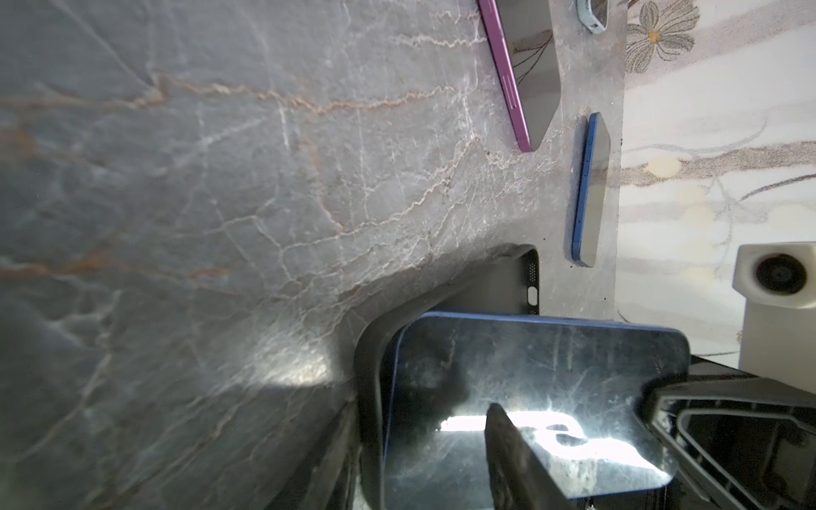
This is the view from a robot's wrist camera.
Question: Which sideways error, left or right from the camera's view, does the gripper have when the blue-edged phone near x=599, y=142 is the reference?
Answer: left

Question: Subtracting the camera distance of the purple-edged phone near x=517, y=20 from that of the blue-edged phone near x=599, y=142, is the result positive or negative?
Answer: positive

Question: If I slice the image with a vertical cut through the gripper, which piece, left or right, would not contain the purple-edged phone near x=517, y=20?
Answer: left

